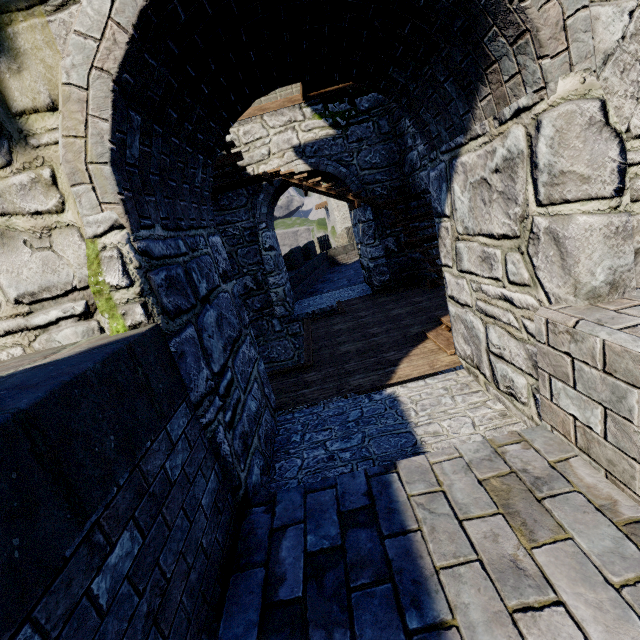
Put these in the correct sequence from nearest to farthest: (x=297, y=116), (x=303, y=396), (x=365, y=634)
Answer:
1. (x=365, y=634)
2. (x=303, y=396)
3. (x=297, y=116)

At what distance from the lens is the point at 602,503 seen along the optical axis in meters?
1.99

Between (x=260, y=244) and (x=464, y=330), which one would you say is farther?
(x=260, y=244)

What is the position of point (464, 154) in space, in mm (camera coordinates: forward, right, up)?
(3129, 1413, 1618)

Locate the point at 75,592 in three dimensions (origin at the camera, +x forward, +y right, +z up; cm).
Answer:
(115, -88, -98)

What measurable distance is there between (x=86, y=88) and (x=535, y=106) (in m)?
2.80

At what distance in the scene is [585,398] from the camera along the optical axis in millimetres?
2115

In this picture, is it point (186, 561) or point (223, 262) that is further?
point (223, 262)

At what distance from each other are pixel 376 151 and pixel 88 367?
981 cm

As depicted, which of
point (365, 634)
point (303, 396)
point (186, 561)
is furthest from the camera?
point (303, 396)

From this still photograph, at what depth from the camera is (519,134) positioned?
7.68ft

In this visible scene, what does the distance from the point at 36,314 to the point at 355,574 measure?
2750 mm

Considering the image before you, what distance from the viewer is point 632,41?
196cm

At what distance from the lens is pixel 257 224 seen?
9.70m

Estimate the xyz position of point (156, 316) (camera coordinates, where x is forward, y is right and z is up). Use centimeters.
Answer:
(217, -111, 2)

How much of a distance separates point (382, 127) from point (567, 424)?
9.30m

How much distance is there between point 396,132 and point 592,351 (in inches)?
356

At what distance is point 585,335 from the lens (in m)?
1.98

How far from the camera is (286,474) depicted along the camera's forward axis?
11.7 ft

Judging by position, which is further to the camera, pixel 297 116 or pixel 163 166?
pixel 297 116

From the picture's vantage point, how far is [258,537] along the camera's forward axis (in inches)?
93.3

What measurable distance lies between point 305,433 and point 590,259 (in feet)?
11.3

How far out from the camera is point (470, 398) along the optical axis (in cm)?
402
